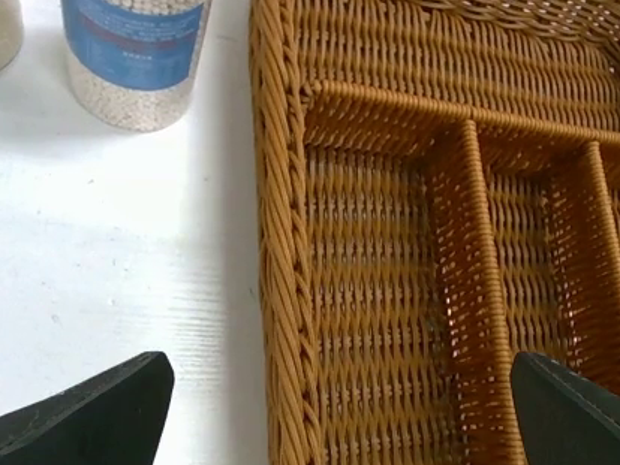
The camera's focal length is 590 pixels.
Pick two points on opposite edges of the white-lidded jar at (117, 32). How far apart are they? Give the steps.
Physical size ≈ 5.6 cm
Edge pixels: (66, 32), (204, 32)
Size in pixels = 204 − 66 = 138 px
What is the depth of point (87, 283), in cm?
26.7
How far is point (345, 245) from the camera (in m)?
0.312
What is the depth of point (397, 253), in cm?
32.3
